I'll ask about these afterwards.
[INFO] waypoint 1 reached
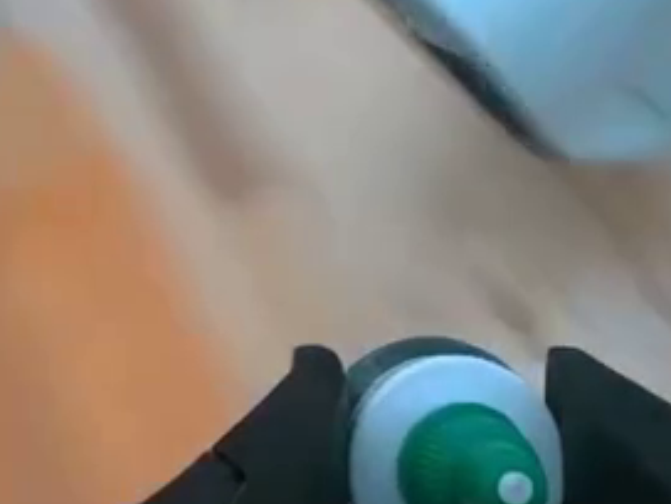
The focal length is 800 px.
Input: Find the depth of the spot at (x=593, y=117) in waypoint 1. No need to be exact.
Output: 209 mm.
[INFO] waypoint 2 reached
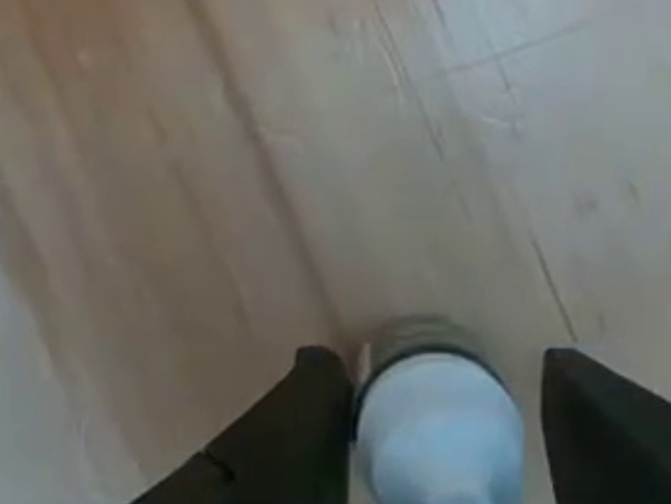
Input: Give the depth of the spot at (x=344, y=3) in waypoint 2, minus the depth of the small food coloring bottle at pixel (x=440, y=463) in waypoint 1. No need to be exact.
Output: 23 mm.
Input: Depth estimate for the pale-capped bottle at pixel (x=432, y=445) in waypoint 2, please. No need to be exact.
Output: 85 mm.
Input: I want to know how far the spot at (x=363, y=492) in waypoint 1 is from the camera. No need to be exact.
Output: 92 mm.
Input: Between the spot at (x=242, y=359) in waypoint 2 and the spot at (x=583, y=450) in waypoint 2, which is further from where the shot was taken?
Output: The spot at (x=242, y=359) in waypoint 2.
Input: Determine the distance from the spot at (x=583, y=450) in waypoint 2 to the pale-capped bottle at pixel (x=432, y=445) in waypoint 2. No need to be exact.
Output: 18 mm.
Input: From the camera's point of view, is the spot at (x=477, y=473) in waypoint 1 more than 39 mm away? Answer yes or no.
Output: Yes.
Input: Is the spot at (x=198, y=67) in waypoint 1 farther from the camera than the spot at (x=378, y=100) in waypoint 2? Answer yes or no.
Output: Yes.
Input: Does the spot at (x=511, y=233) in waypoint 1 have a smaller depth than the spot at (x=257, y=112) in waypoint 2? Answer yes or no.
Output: No.
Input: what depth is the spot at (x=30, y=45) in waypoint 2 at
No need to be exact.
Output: 112 mm.
